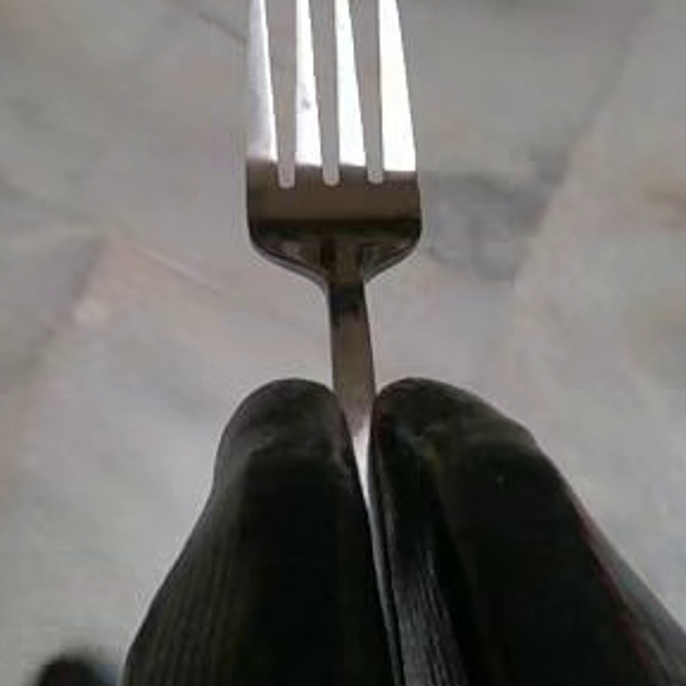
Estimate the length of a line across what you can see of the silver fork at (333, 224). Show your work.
Real size ≈ 2.2 cm
Endpoints: (250, 224), (418, 224)
Size in the image = 418 - 250 = 168 px
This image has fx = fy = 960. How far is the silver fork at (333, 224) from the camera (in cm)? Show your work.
Distance from the camera = focal length * real size / size in the image = 960 * 2.2 / 168 = 12.6 cm
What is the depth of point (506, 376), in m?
0.713
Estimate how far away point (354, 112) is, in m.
0.128
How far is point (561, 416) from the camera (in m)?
0.711
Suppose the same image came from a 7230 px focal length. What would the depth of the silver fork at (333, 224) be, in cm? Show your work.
Distance from the camera = focal length * real size / size in the image = 7230 * 2.2 / 168 = 94.7 cm
